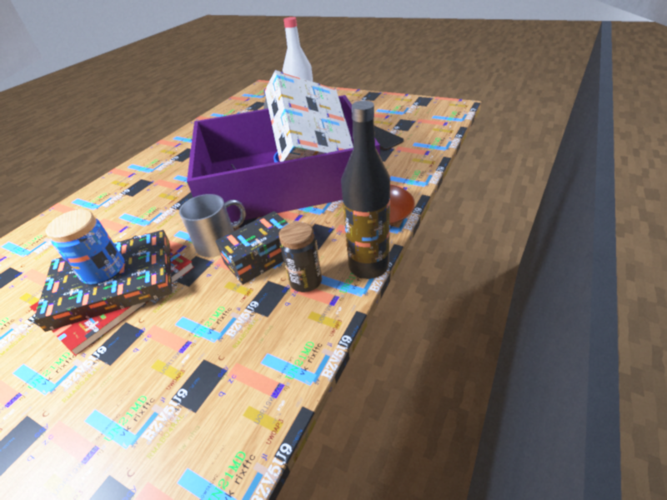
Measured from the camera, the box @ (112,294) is 0.645 metres away.
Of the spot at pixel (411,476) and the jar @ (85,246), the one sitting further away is the spot at pixel (411,476).
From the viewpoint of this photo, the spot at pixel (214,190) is 0.786 metres away.
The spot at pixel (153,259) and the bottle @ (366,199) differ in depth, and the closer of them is the bottle @ (366,199).
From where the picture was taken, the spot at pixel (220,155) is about 1.044 metres away.
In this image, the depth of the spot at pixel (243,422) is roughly 0.514 metres.
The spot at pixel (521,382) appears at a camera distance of 0.610 metres.
